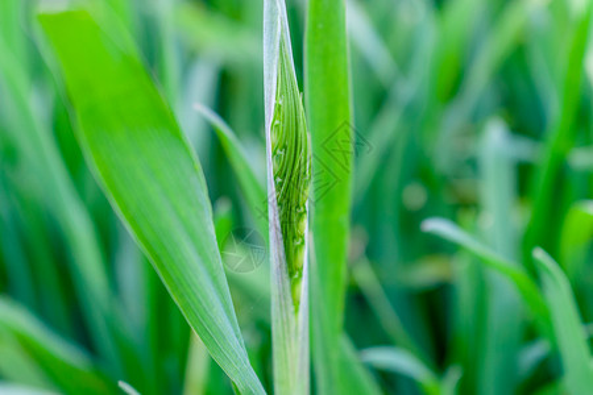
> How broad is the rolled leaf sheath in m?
Approx. 0.010 m
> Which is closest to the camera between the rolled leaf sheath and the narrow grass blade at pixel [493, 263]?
The rolled leaf sheath
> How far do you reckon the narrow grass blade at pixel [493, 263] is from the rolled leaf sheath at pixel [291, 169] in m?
Approx. 0.119 m
